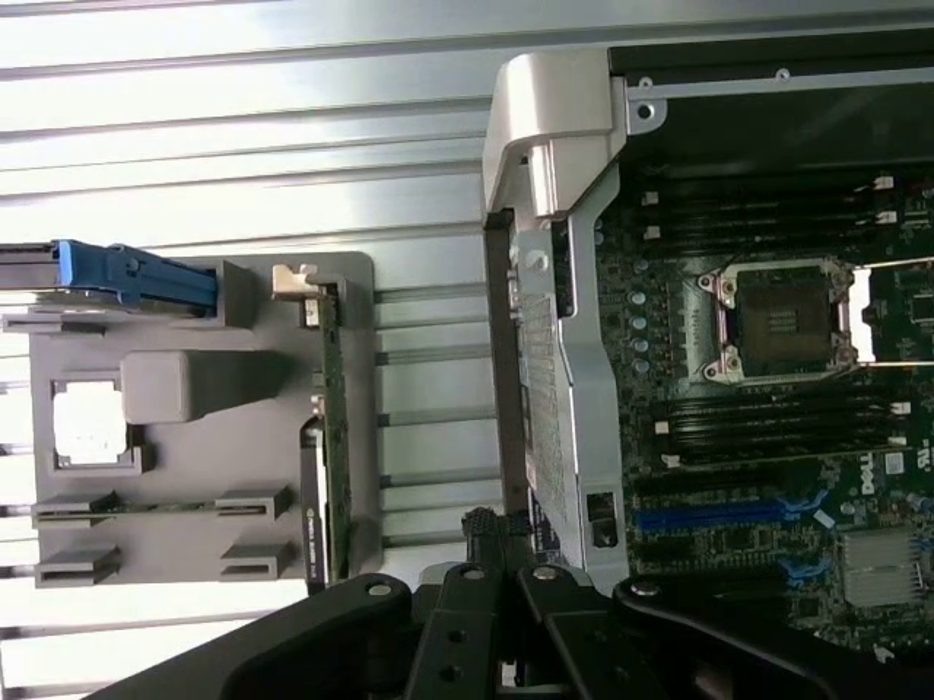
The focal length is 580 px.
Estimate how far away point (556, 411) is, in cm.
23.6
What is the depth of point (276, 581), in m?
0.373
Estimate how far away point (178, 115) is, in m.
0.366
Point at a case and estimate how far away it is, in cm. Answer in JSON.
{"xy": [562, 366], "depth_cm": 21.2}
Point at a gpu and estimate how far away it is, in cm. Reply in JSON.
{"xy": [330, 438], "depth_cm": 29.5}
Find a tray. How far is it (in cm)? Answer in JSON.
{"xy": [188, 385], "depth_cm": 22.6}
